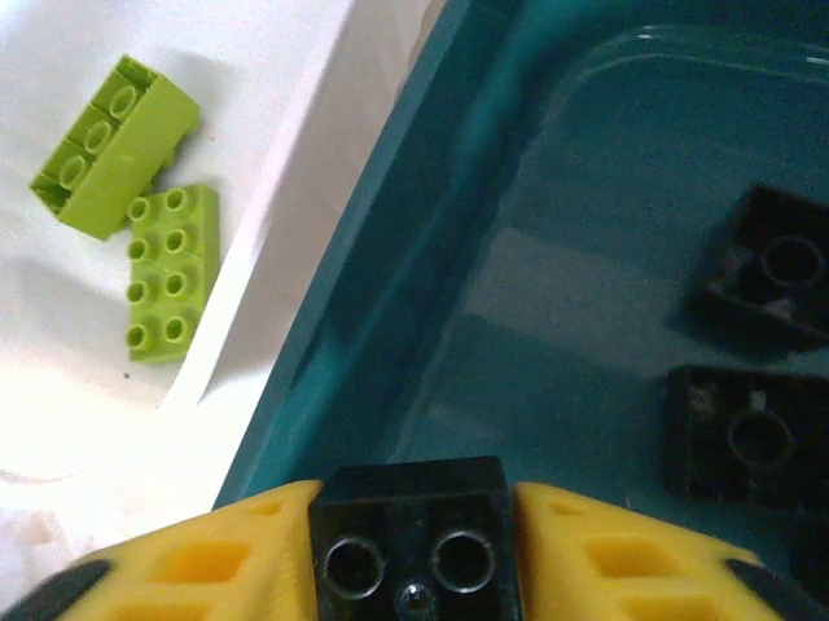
Q: left or right: gripper position relative to the teal tub at pixel x=567, y=149 in the image?
A: left
Q: vertically in the picture, does the teal tub at pixel x=567, y=149 go down or up to reach the studded lime brick at pixel x=174, y=246?
A: down
Q: For the studded lime brick at pixel x=174, y=246, the stationary target, which direction must the teal tub at pixel x=567, y=149 be moved horizontally in the image?
A: left
